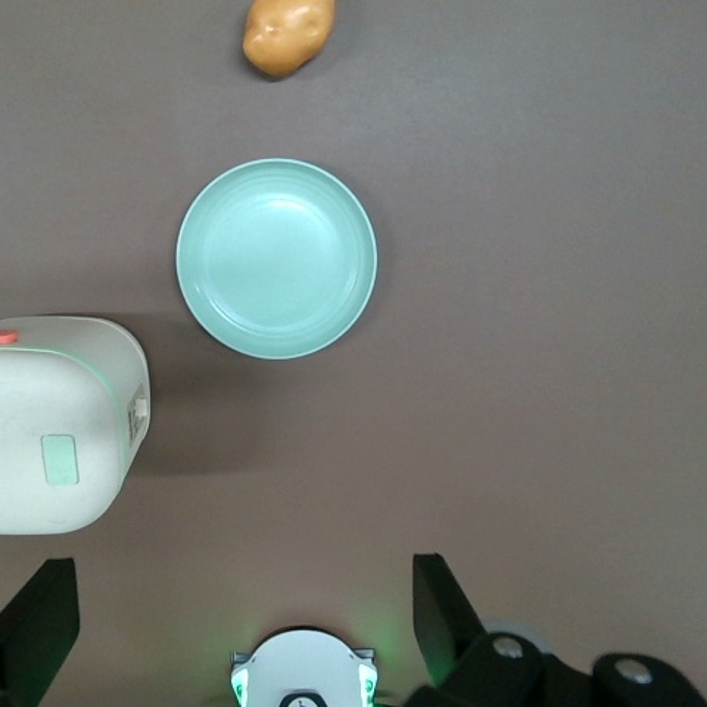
Point to the cooker, then give the depth in mm. If something is missing from the image, reply "absent".
(x=15, y=426), 445 millimeters
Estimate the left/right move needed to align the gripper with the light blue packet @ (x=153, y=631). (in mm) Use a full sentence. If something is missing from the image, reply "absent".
absent
